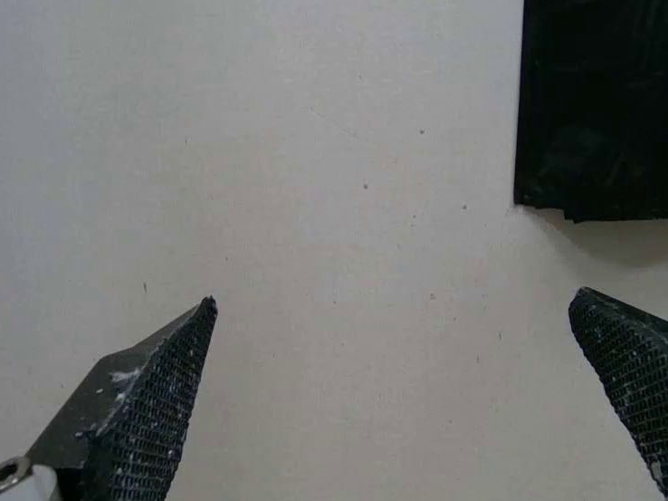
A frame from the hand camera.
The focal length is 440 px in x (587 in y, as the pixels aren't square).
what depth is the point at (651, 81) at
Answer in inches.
15.6 in
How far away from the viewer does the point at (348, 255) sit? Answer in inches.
19.2 in
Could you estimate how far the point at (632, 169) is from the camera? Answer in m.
0.419 m
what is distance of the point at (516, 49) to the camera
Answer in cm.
44.0 cm
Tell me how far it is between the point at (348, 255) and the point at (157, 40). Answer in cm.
26.8 cm
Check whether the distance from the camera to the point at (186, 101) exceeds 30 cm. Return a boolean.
True
